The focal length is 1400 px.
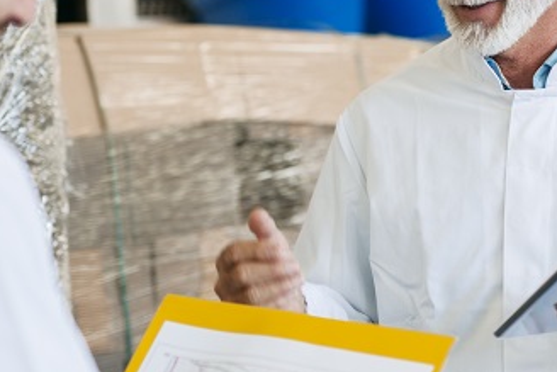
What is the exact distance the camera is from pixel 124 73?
2.59 meters

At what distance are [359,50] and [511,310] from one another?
3.67ft

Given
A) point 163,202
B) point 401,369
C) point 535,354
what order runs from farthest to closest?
point 163,202 → point 535,354 → point 401,369

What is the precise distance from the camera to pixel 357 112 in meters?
2.05

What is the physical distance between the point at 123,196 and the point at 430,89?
775 millimetres

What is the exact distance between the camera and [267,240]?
5.73 feet

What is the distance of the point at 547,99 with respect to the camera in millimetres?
1891

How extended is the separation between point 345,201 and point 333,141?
98 millimetres

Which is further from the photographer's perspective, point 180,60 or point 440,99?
point 180,60

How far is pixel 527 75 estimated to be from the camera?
1952 millimetres

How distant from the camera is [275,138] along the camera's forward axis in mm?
2742

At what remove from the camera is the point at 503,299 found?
1.84 metres

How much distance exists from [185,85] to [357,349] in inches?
49.9

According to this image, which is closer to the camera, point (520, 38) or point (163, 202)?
point (520, 38)

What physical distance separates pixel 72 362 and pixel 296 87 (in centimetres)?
173

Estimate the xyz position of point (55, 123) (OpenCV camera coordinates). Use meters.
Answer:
(-0.36, -0.10, 2.34)

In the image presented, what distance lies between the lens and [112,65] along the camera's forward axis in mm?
2590

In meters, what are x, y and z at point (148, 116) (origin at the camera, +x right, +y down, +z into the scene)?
(-0.24, -0.13, 2.59)

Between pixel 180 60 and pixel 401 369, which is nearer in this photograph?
pixel 401 369

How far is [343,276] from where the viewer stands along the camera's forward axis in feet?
6.60

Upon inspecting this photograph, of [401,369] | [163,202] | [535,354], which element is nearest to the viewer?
[401,369]

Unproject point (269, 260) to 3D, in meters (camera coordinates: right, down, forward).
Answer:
(-0.01, 0.09, 1.75)

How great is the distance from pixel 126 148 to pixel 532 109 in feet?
3.00
